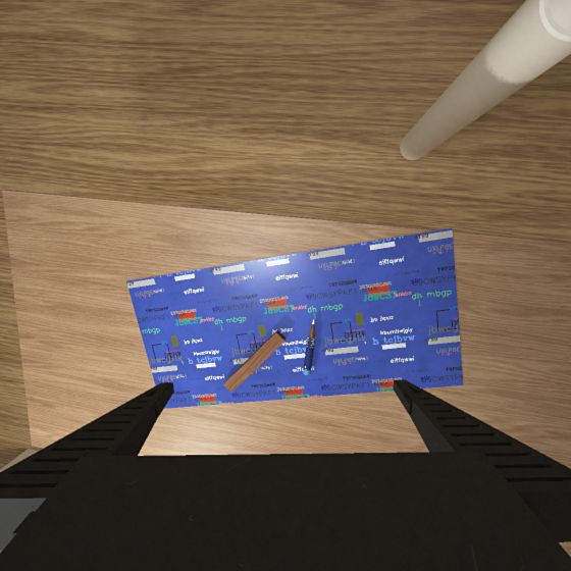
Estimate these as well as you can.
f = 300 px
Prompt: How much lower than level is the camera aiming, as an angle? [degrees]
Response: Approx. 75°

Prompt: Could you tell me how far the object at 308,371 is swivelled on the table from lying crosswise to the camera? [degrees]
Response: Approx. 84°

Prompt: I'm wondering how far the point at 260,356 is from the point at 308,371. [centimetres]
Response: Approx. 8.2 centimetres

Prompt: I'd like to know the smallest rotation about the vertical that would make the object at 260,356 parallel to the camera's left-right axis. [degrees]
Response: Approx. 47°

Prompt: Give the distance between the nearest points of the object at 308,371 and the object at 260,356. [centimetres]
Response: Approx. 3.4 centimetres

